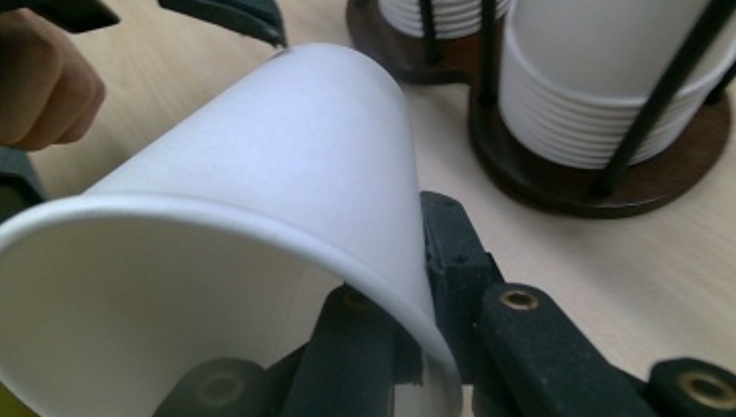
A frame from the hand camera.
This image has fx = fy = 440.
(1) Would you say the spot at (238, 344) lies more than 6 cm from where the camera is? Return a boolean.
Solution: True
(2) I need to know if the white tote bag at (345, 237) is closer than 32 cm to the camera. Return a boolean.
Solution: This image doesn't seem to have a white tote bag in it.
(3) Estimate how far from the lens the stacked rims at (592, 110) is. Answer in a sentence.
Solution: It's roughly 14.7 cm from the lens.
(4) Work out how far the spot at (521, 133) is from the spot at (704, 173). Tell me briefly.
Solution: About 7.1 cm, straight-line.
